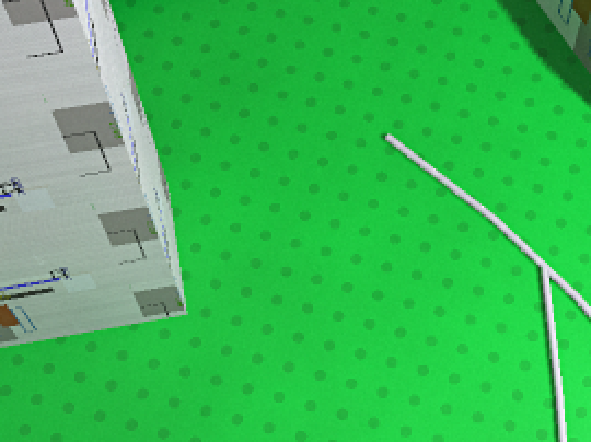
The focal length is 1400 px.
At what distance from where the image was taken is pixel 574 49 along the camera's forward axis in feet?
2.012

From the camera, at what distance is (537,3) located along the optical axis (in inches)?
24.69

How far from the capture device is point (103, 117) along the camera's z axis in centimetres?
41.9

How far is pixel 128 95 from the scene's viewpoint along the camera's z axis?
479 mm

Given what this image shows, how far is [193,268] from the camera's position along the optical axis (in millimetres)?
584

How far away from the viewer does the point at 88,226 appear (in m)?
0.485
